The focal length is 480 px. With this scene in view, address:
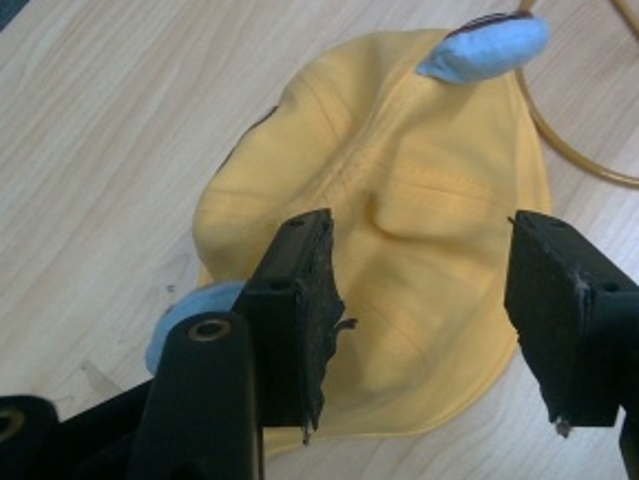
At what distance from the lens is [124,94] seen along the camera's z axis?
313 mm

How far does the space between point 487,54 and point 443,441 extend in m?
0.190

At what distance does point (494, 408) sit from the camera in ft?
0.785

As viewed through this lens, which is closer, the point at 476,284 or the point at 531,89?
the point at 476,284

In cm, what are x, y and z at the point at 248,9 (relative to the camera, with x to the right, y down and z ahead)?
(-4.4, -14.5, 30.7)

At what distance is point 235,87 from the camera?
299 mm

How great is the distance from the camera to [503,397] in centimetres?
23.9

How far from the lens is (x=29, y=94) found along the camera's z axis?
1.070 ft

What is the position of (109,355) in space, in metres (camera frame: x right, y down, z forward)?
(-0.117, 0.065, 0.286)

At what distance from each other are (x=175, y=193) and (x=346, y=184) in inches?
6.45

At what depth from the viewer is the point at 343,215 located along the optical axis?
0.528 ft

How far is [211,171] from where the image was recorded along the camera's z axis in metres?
0.293

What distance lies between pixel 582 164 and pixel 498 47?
13.7 centimetres

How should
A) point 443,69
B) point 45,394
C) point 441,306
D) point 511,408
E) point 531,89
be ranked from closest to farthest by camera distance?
point 443,69
point 441,306
point 511,408
point 531,89
point 45,394

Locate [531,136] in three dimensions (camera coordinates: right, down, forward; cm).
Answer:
(11.4, -5.6, 24.6)

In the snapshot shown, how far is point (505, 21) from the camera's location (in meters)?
0.144

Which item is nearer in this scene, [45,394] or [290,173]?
[290,173]

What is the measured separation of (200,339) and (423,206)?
113 millimetres

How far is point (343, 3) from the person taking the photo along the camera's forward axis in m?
0.295

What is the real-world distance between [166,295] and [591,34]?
28.8 centimetres

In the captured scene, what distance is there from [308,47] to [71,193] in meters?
0.168

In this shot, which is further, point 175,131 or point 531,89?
point 175,131

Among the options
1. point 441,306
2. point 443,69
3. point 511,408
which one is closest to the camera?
point 443,69
